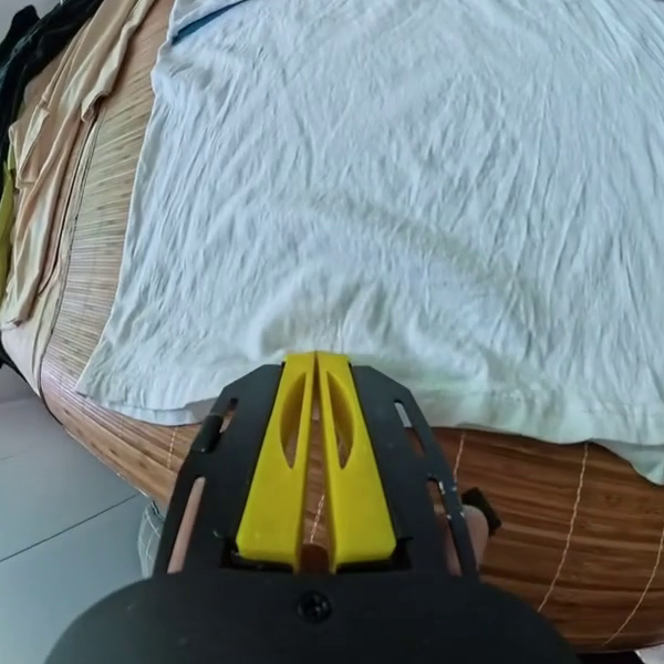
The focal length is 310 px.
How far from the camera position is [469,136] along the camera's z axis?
0.17 meters

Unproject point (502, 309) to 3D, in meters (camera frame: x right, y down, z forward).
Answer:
(0.094, -0.014, 0.158)

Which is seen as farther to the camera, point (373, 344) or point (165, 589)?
point (373, 344)

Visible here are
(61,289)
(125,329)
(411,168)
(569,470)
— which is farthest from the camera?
(61,289)

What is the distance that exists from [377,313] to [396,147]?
0.11 m

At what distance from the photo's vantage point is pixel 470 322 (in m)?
0.16

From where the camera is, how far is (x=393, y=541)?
2.28 inches

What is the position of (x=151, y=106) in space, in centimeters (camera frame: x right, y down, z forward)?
(-21.3, -28.1, 28.4)

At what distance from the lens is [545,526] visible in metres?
0.13

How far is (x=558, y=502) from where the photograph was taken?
0.433ft

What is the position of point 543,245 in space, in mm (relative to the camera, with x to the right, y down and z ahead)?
(119, -51, 150)

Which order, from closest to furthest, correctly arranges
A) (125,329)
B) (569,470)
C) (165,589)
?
(165,589) < (569,470) < (125,329)

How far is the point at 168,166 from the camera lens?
0.26 metres

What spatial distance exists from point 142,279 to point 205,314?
99 mm

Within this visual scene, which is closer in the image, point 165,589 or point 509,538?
point 165,589

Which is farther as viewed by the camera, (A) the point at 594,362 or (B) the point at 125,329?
(B) the point at 125,329

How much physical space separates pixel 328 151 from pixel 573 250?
0.17 metres

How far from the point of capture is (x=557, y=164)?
146mm

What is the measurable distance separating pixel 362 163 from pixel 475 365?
0.15 m

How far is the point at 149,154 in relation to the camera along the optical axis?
27.0cm

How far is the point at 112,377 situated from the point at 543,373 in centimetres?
34.8

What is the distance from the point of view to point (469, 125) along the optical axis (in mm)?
167

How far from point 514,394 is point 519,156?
0.14 meters
